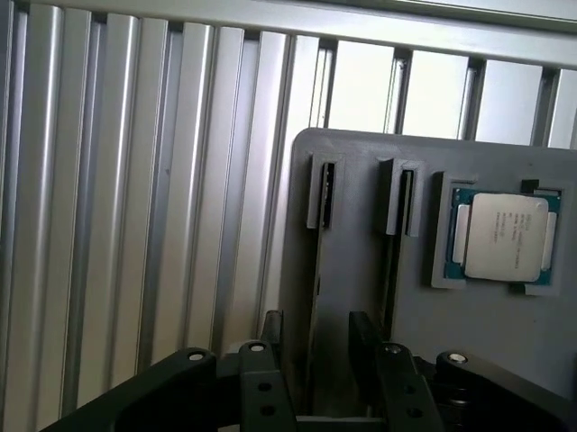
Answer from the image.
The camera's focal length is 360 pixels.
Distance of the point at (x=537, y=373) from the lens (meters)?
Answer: 0.189 meters
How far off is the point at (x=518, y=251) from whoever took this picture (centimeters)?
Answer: 17.0 centimeters
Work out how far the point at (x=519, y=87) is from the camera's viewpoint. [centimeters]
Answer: 18.7 centimeters
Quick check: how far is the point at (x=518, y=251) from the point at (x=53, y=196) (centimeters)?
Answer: 24.1 centimeters
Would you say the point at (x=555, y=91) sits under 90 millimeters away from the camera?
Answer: no
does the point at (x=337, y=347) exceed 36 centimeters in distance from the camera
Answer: no
